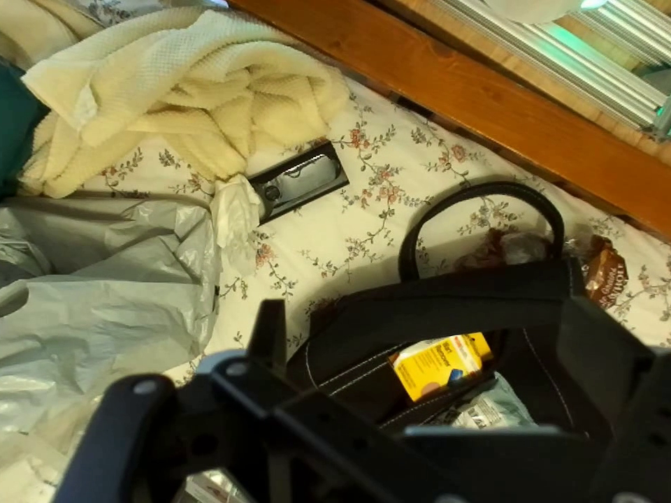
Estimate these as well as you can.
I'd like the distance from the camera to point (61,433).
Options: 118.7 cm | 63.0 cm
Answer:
63.0 cm
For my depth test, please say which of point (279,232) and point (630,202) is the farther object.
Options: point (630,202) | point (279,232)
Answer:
point (279,232)
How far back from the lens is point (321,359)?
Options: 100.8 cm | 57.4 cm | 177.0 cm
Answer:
57.4 cm
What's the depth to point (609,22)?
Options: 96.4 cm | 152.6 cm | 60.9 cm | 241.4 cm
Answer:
60.9 cm
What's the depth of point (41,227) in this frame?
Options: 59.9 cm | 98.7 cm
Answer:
59.9 cm
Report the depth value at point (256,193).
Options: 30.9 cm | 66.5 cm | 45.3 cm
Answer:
66.5 cm
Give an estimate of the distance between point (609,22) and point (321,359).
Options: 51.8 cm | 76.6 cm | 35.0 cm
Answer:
51.8 cm
